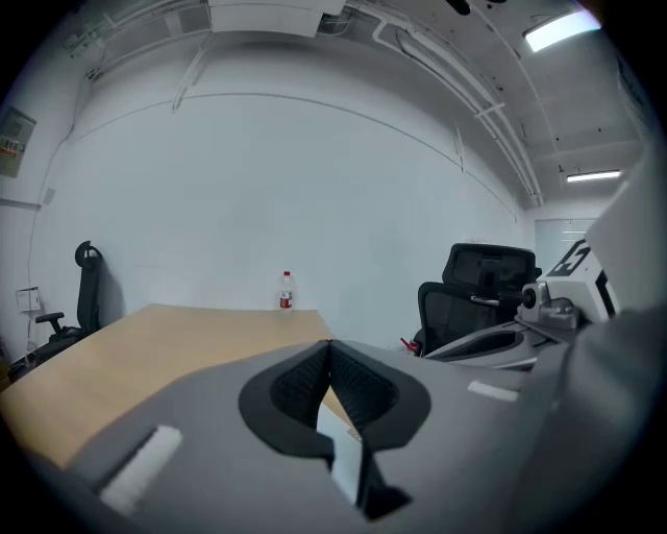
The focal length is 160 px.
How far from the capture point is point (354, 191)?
944mm

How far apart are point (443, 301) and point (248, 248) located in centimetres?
94.7

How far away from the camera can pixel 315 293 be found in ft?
2.99

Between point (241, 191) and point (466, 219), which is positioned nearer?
point (241, 191)

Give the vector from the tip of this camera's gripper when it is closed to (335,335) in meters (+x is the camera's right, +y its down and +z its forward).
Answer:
(0.015, 0.406, 0.860)

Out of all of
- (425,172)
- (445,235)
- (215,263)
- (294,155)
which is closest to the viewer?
(215,263)

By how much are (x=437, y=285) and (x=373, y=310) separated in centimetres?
56.9

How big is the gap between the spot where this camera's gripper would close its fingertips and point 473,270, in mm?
567

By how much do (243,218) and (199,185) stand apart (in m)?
0.34

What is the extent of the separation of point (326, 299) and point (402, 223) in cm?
77.1

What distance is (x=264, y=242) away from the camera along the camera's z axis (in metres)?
0.81

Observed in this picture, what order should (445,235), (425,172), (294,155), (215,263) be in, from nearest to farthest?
(215,263), (294,155), (425,172), (445,235)

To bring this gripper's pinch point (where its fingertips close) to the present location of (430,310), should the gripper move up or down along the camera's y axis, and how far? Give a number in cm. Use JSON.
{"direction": "down", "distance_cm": 14.3}

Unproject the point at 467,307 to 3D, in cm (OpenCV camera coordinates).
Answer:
(48.6, 15.2, 45.0)

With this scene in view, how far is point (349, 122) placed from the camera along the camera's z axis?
2.941 ft

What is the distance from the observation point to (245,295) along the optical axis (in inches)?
31.28

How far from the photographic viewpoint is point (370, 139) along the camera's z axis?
95.4 cm

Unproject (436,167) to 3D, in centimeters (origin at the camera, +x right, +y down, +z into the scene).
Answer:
(98.8, -92.1, 118.5)

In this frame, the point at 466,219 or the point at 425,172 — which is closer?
the point at 425,172

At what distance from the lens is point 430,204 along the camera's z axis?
1.17 meters

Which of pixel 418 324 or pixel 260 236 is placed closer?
pixel 260 236

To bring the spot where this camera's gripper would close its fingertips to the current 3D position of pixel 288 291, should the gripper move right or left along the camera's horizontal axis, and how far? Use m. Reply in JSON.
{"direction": "left", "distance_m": 0.236}

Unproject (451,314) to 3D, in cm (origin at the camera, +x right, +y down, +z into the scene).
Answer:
(47.2, 19.5, 51.5)

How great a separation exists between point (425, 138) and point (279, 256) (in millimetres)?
1693

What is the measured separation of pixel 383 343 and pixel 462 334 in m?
0.71

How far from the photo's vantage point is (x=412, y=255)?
44.43 inches

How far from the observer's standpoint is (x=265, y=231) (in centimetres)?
80.2
